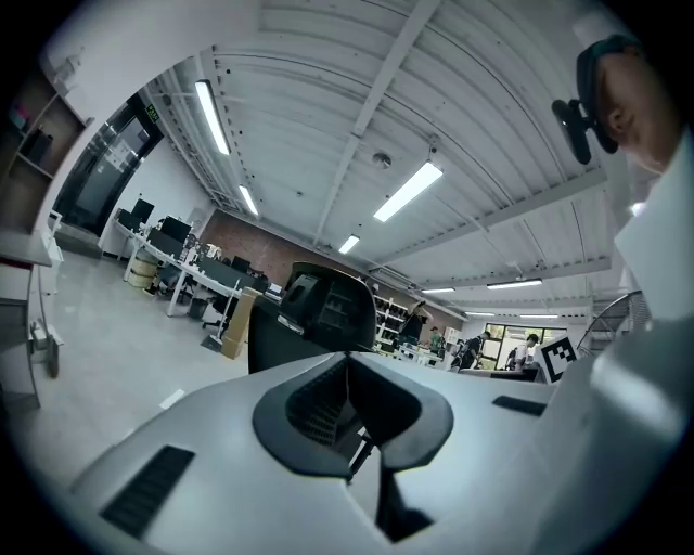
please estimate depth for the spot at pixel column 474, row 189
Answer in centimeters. 157 centimeters
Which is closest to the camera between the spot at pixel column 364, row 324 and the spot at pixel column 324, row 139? The spot at pixel column 364, row 324
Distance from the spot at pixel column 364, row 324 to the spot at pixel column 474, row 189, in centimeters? 226 centimeters
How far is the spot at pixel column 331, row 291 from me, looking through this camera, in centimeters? 38 centimeters
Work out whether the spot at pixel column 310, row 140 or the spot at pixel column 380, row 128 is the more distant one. The spot at pixel column 310, row 140
